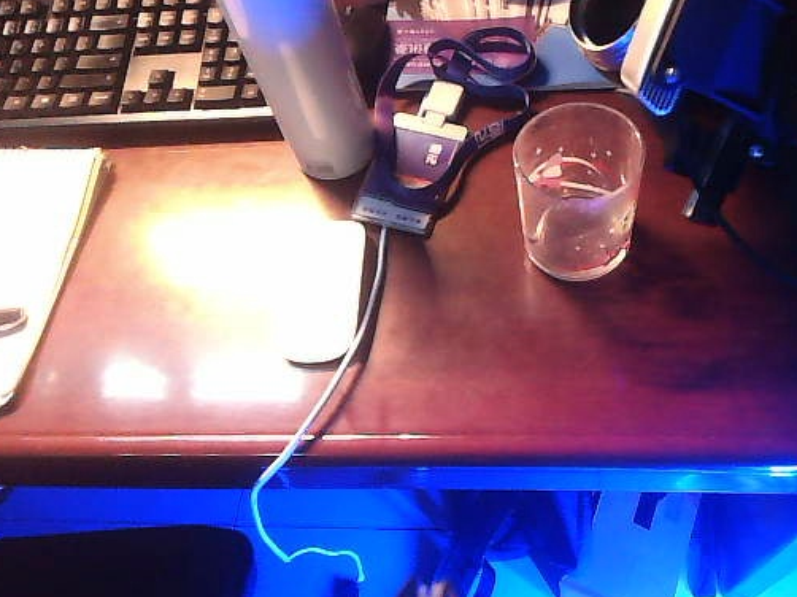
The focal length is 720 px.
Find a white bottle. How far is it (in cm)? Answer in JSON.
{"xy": [288, 50], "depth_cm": 45.4}
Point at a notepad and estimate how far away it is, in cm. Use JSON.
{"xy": [26, 238], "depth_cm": 53.5}
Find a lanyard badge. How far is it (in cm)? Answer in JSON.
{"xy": [431, 159], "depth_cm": 54.9}
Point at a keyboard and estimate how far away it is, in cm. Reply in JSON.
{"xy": [107, 50], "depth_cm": 60.5}
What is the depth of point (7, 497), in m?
1.401
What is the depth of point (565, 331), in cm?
47.5
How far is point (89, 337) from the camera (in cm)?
50.0
